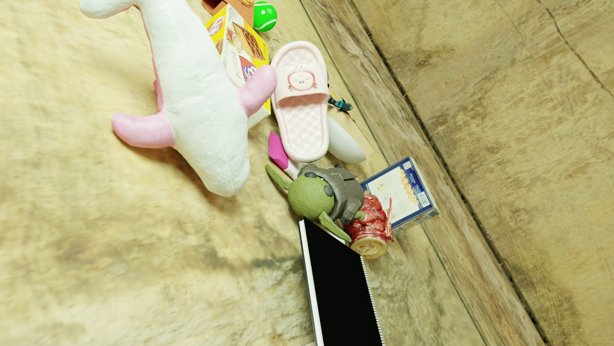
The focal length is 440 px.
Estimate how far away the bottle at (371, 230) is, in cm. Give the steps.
Opposite edges: (379, 201), (350, 247)
Real size ≈ 10.4 cm
Size in the image = √((379 − 350)² + (247 − 201)²) = 54 px
Distance from the camera = focal length × real size / size in the image = 440 × 10.4 / 54 = 84.7 cm
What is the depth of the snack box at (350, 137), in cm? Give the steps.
Opposite edges: (328, 106), (366, 159)
Real size ≈ 15.4 cm
Size in the image = √((366 − 328)² + (159 − 106)²) = 65 px
Distance from the camera = focal length × real size / size in the image = 440 × 15.4 / 65 = 104.2 cm
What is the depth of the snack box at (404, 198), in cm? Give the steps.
Opposite edges: (386, 167), (418, 224)
Real size ≈ 14.5 cm
Size in the image = √((418 − 386)² + (224 − 167)²) = 65 px
Distance from the camera = focal length × real size / size in the image = 440 × 14.5 / 65 = 98.2 cm
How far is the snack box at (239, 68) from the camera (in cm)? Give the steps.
Opposite edges: (224, 6), (269, 114)
Real size ≈ 19.5 cm
Size in the image = √((269 − 224)² + (114 − 6)²) = 117 px
Distance from the camera = focal length × real size / size in the image = 440 × 19.5 / 117 = 73.3 cm
